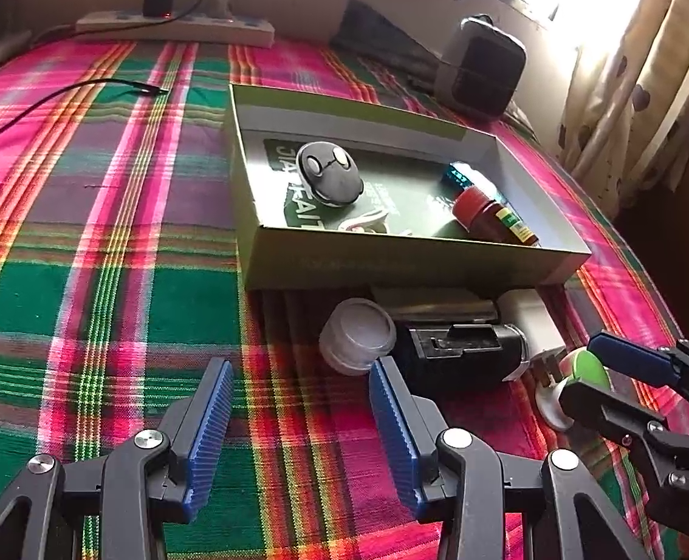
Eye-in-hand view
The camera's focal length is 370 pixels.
the depth at the red-capped bottle at x=491, y=216? [cm] Answer in JSON.
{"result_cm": 22.3}
Camera-to-small heater at x=482, y=67 range? [cm] Answer in JSON.
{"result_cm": 40.8}
The white round lid at x=356, y=334 or the open green box at x=409, y=262: which one is farther away from the camera? Answer in JSON.
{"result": "open green box"}
Please report the distance between the lens and the black key fob at x=330, y=170. [cm] Answer in JSON.
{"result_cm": 20.2}
Please estimate how far the power strip at x=178, y=28 lies from the black key fob at x=330, y=170. [cm] Answer in JSON.
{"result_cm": 33.7}
Checking: how far is point x=301, y=96 from my camera right now? [cm] Answer in JSON.
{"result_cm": 23.5}
Please tell me whether point x=406, y=496 or the power strip at x=178, y=28 is farther from the camera. Answer in JSON.
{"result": "power strip at x=178, y=28"}
